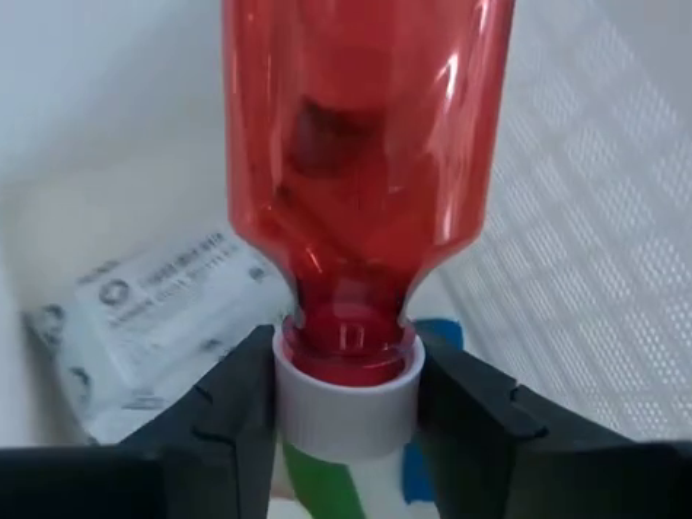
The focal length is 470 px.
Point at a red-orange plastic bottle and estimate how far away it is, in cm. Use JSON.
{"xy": [363, 77], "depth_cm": 6.5}
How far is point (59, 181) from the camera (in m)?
0.32
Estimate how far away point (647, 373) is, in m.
0.20
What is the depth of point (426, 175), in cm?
7.1
